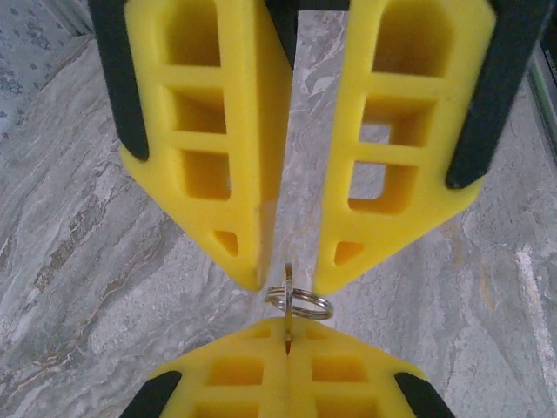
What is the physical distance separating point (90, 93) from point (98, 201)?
22.1cm

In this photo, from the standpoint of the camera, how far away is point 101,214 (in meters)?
0.398

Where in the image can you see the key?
(287, 277)

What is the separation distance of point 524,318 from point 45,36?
0.814 metres

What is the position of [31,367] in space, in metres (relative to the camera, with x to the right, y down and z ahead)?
(-0.236, 0.153, 0.326)

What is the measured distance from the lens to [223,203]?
0.065m

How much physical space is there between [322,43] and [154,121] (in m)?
0.426

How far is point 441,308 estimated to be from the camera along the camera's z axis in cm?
25.4

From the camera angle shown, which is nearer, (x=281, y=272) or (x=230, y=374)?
(x=230, y=374)

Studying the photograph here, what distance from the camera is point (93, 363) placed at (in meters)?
0.311

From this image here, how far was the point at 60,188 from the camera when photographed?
0.441 metres

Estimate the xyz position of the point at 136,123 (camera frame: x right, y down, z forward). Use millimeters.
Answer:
(-26, -16, 62)

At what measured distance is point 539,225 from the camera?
26.1 centimetres

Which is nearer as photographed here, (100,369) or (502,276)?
(502,276)

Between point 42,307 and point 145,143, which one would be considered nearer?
point 145,143

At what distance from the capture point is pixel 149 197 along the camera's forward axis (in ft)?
1.287

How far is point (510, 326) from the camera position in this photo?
0.237m
